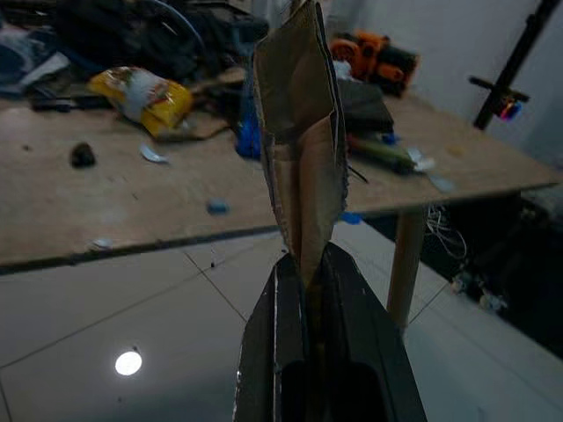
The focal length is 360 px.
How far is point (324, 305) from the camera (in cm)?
8.6
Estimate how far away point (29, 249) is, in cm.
27.0
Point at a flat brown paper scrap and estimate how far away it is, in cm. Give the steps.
Position in the image: (303, 149)
Edge pixels: (261, 147), (346, 139)
Size in the image = √((346 - 261)² + (147 - 139)²) = 85 px
Physical size ≈ 2.7 cm
Distance = focal length · physical size / size in the image = 360 · 2.7 / 85 = 11.4 cm
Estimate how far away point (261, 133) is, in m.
0.118
